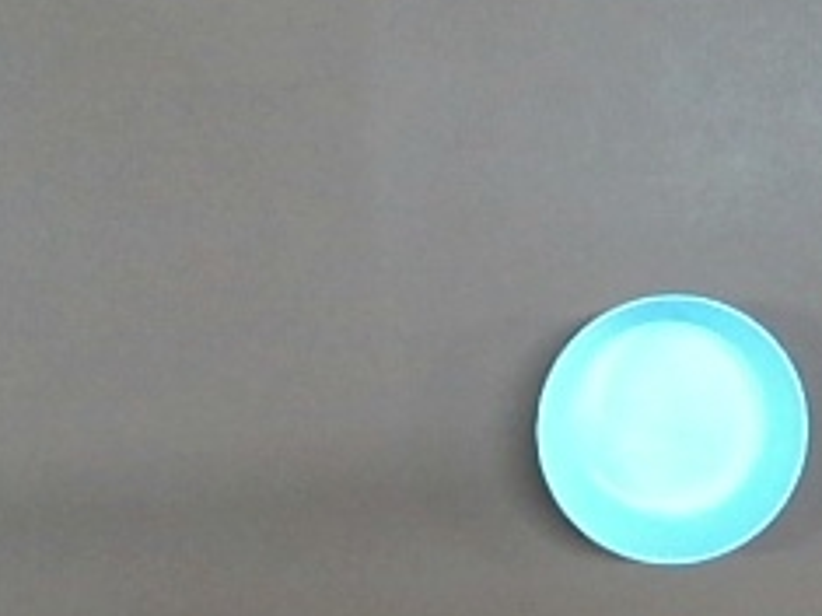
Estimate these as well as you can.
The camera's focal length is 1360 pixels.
the blue bowl width estimate (cm) = 12
depth reading for the blue bowl (cm) = 63
